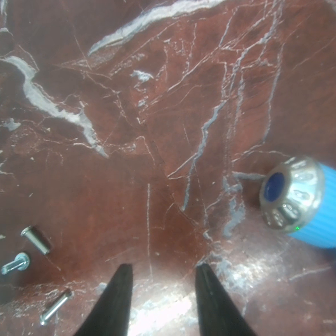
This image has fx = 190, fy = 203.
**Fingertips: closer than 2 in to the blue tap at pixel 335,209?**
no

